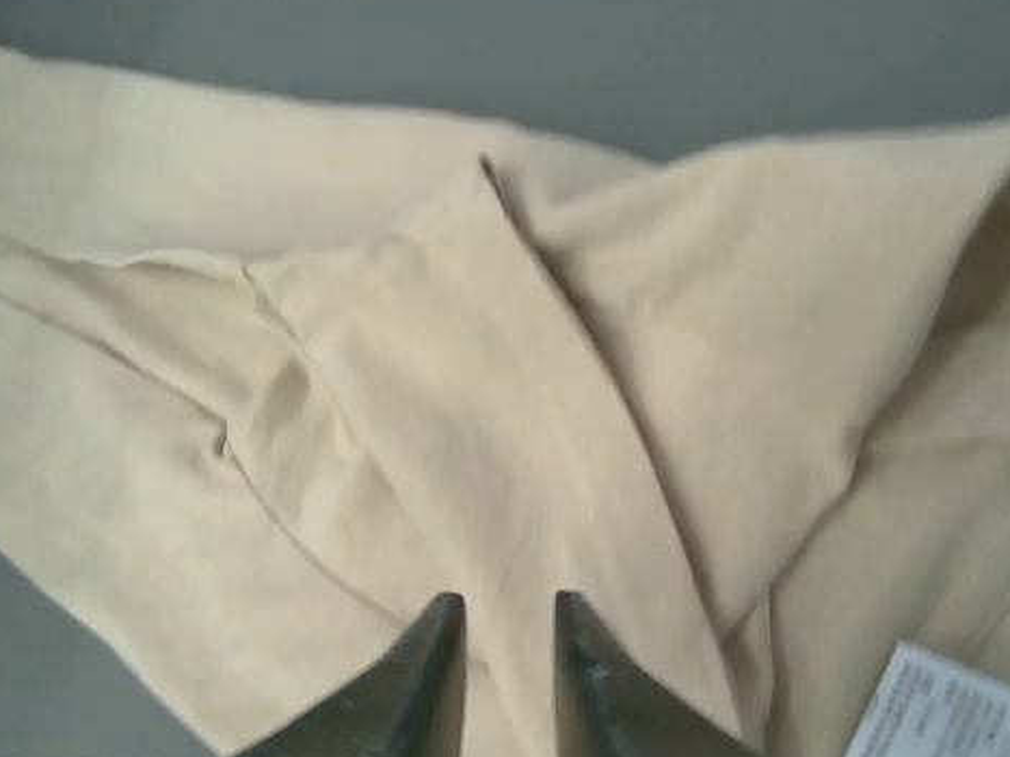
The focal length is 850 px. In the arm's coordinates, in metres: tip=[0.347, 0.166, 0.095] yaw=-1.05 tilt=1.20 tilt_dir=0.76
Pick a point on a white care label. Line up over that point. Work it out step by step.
White care label: pixel (941, 721)
Going straight down, the gripper lands at: (666, 642)
Offset right in the picture ≈ 0.061 m
Offset up in the picture ≈ -0.019 m
Picture right, in the arm's axes = (cos(yaw), sin(yaw)) = (cos(-1.05), sin(-1.05)) = (0.498, -0.867)
Picture up, in the arm's axes = (-sin(yaw), cos(yaw)) = (0.867, 0.498)
Move = offset right × picture right + offset up × picture up = 0.061 × (0.498, -0.867) + (-0.019) × (0.867, 0.498) = (0.014, -0.062) m
Target = tip + move = (0.347, 0.166) + (0.014, -0.062) = (0.361, 0.104) m
Distance to move = √(0.014² + (-0.062)²) = 0.064 m
Already lined up (within 0.02 m)? 0.064 ≥ 0.02, so no
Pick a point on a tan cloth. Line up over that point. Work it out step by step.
Tan cloth: pixel (267, 370)
Going straight down, the gripper lands at: (666, 642)
Offset right in the picture ≈ -0.158 m
Offset up in the picture ≈ 0.109 m
Picture right, in the arm's axes = (cos(yaw), sin(yaw)) = (cos(-1.05), sin(-1.05)) = (0.498, -0.867)
Picture up, in the arm's axes = (-sin(yaw), cos(yaw)) = (0.867, 0.498)
Move = offset right × picture right + offset up × picture up = -0.158 × (0.498, -0.867) + 0.109 × (0.867, 0.498) = (0.016, 0.191) m
Target = tip + move = (0.347, 0.166) + (0.016, 0.191) = (0.363, 0.357) m
Distance to move = √(0.016² + 0.191²) = 0.192 m
Already lined up (within 0.02 m)? 0.192 ≥ 0.02, so no
